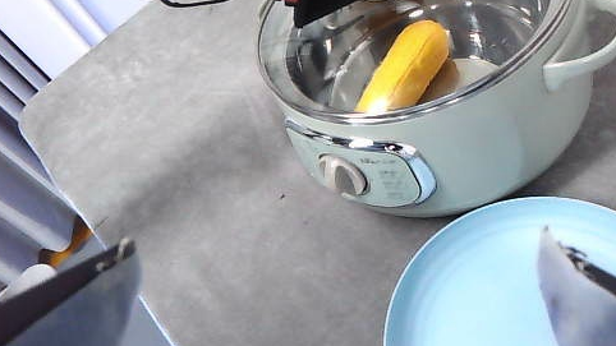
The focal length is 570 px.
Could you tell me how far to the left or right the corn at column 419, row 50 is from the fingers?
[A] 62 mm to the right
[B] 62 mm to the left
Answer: [A] 62 mm to the right
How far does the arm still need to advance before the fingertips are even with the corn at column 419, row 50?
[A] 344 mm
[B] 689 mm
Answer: [A] 344 mm
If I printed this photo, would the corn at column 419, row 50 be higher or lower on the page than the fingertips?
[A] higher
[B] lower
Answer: [A] higher
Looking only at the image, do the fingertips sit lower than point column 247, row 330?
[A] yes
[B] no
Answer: [B] no
